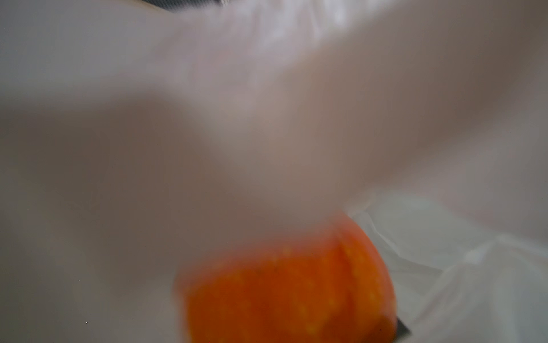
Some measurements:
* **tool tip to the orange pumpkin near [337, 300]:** 3 cm
